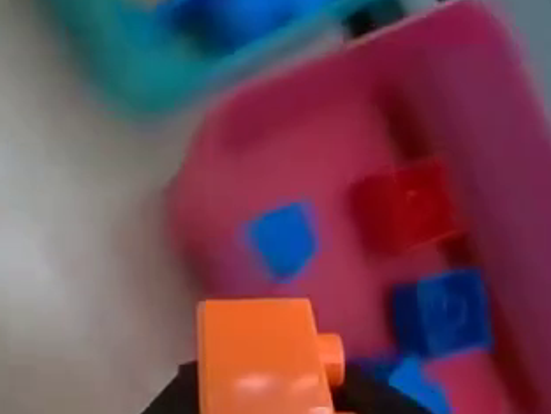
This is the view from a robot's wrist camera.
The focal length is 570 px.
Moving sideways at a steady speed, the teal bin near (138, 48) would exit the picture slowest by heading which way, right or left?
right
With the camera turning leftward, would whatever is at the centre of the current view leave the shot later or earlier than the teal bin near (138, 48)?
earlier
